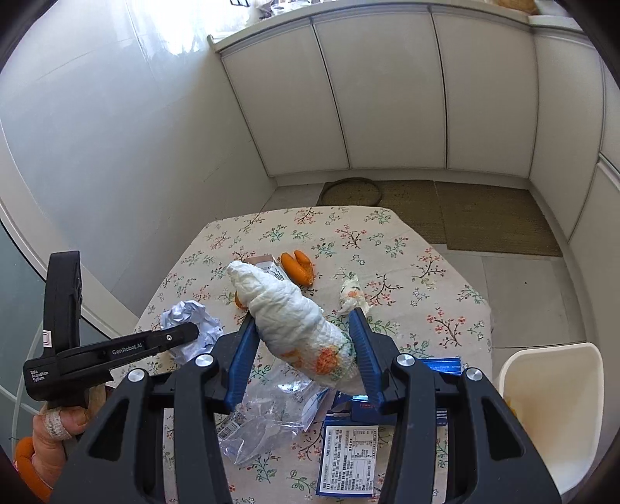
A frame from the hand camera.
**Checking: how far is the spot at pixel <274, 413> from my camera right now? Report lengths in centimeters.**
The camera is 23.8 centimeters from the spot at pixel <274, 413>.

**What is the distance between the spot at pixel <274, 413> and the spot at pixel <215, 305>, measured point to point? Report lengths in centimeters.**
My estimate is 21.3 centimeters.

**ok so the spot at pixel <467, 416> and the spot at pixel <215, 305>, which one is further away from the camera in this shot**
The spot at pixel <215, 305>.

